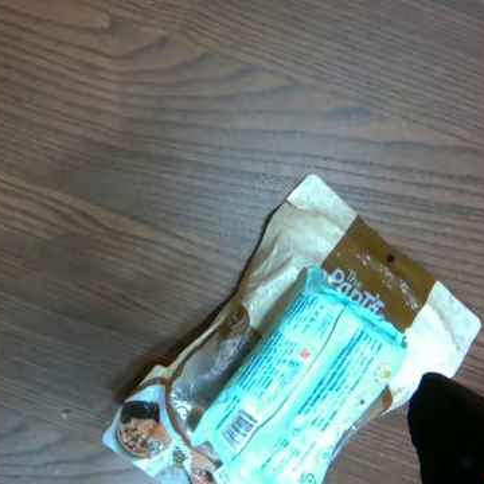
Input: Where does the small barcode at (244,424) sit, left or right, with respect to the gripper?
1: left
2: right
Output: 2
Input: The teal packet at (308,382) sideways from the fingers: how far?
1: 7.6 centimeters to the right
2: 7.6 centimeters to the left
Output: 1
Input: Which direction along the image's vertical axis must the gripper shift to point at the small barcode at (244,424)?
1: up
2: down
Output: 2
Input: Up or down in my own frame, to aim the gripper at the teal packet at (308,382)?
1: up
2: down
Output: 2
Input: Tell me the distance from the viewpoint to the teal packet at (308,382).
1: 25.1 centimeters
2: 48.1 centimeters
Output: 1
